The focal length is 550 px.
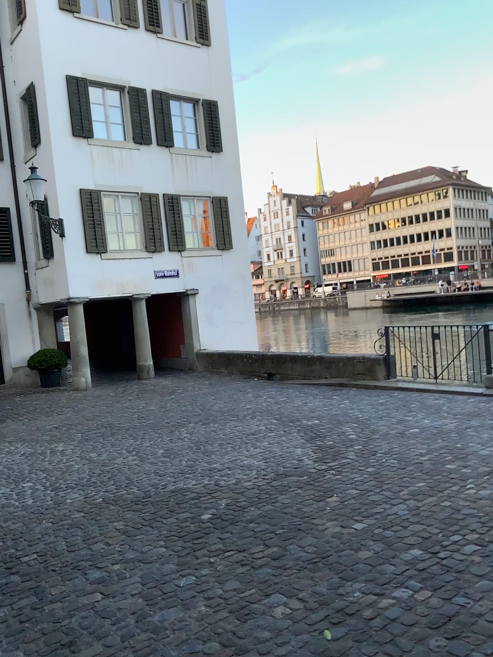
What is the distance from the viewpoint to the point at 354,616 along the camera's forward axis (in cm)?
260

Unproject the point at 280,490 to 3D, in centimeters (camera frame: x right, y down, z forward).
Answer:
(28, 139, 449)

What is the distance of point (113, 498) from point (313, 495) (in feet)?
5.63

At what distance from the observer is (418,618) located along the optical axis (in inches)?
99.9

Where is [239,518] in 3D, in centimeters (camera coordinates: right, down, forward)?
(-5, 143, 396)

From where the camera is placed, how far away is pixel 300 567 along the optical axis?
123 inches

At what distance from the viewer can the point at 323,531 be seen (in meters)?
3.61

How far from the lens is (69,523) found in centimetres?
418

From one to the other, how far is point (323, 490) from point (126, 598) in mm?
1926

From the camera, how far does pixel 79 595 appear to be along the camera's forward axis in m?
3.06

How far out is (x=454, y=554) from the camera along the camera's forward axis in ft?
10.2

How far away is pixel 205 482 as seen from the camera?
4.85 meters

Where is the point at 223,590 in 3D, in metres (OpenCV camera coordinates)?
(-0.12, 1.46, 2.95)

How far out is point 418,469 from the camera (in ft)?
15.3
